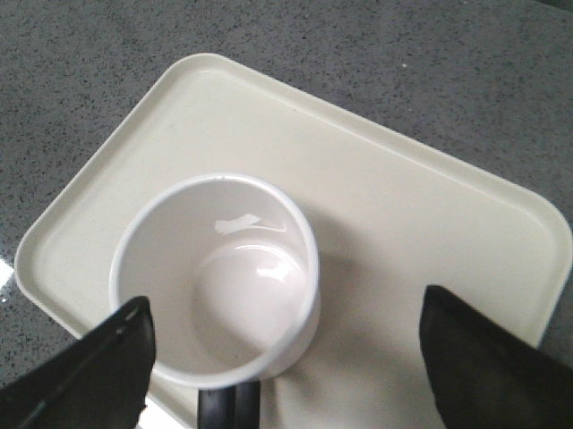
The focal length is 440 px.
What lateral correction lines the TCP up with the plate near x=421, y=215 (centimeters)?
Around 8.3cm right.

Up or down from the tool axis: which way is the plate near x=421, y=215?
The gripper should go down.

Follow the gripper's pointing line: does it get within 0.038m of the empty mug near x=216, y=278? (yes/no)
no

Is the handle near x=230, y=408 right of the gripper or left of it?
Left for the handle near x=230, y=408.

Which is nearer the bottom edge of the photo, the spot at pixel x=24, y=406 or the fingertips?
The spot at pixel x=24, y=406 is nearer the bottom of the photo than the fingertips.

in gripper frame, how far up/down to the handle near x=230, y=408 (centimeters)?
Shift 9.1cm down.

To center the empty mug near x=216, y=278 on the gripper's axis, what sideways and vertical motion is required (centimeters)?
Shift 4.7cm left and 7.2cm down.

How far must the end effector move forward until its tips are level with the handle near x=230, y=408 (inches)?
Something like 2.4in.

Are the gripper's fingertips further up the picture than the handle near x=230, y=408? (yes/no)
Yes.

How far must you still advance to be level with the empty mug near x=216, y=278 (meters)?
0.149m along the approach axis.

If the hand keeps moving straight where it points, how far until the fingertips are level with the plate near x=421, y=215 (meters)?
Approx. 0.162m.

